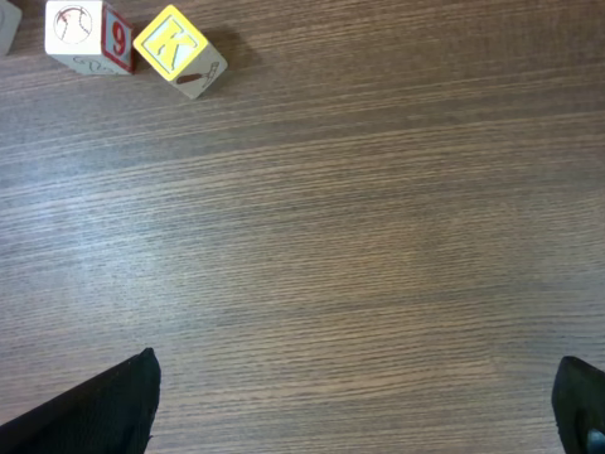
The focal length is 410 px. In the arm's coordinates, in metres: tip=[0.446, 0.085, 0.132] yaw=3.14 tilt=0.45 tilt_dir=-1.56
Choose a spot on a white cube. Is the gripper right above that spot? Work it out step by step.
White cube: at (87, 32)
Spot straight below the gripper: (359, 292)
Offset right in the picture ≈ -0.143 m
Offset up in the picture ≈ 0.140 m
Picture right, in the arm's axes = (cos(yaw), sin(yaw)) = (cos(3.14), sin(3.14)) = (-1.000, 0.002)
Picture up, in the arm's axes = (-sin(yaw), cos(yaw)) = (-0.002, -1.000)
Move = offset right · picture right + offset up · picture up = -0.143 · (-1.000, 0.002) + 0.140 · (-0.002, -1.000) = (0.143, -0.140) m
Target = tip + move = (0.446, 0.085) + (0.143, -0.140) = (0.589, -0.055) m
Length of the move = √(0.143² + (-0.140)²) = 0.200 m
Lined up (within 0.02 m)? 0.200 ≥ 0.02, so no
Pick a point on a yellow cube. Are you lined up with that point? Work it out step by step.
Yellow cube: at (182, 56)
Spot straight below the gripper: (359, 292)
Offset right in the picture ≈ -0.092 m
Offset up in the picture ≈ 0.126 m
Picture right, in the arm's axes = (cos(yaw), sin(yaw)) = (cos(3.14), sin(3.14)) = (-1.000, 0.002)
Picture up, in the arm's axes = (-sin(yaw), cos(yaw)) = (-0.002, -1.000)
Move = offset right · picture right + offset up · picture up = -0.092 · (-1.000, 0.002) + 0.126 · (-0.002, -1.000) = (0.092, -0.126) m
Target = tip + move = (0.446, 0.085) + (0.092, -0.126) = (0.538, -0.041) m
Length of the move = √(0.092² + (-0.126)²) = 0.156 m
Lined up (within 0.02 m)? 0.156 ≥ 0.02, so no
